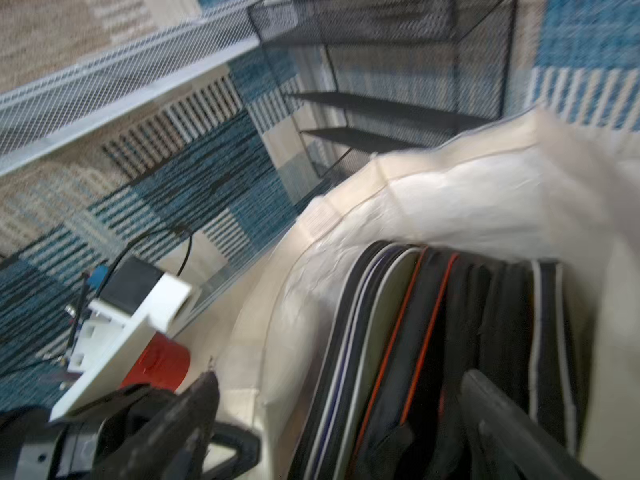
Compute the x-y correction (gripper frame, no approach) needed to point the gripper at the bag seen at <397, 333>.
4.8 cm to the right / 8.9 cm down

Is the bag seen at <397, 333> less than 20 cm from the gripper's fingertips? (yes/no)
Yes

